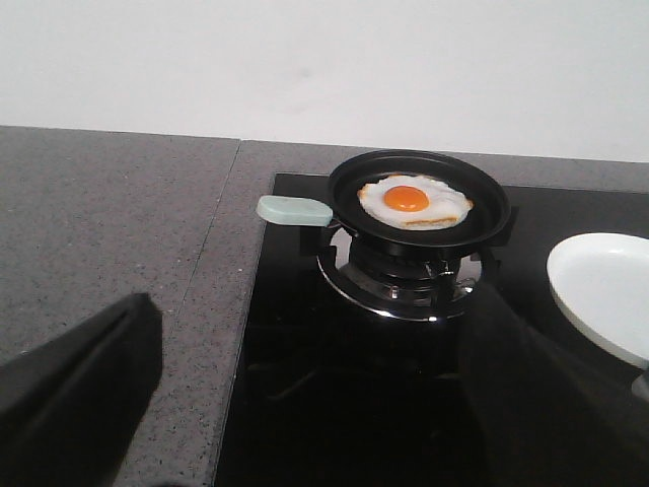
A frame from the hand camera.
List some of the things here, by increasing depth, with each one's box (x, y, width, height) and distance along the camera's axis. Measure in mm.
black gas stove: [215, 173, 434, 314]; 377 mm
black frying pan: [258, 150, 252, 111]; 443 mm
fried egg: [358, 175, 116, 55]; 458 mm
white plate: [547, 233, 102, 135]; 486 mm

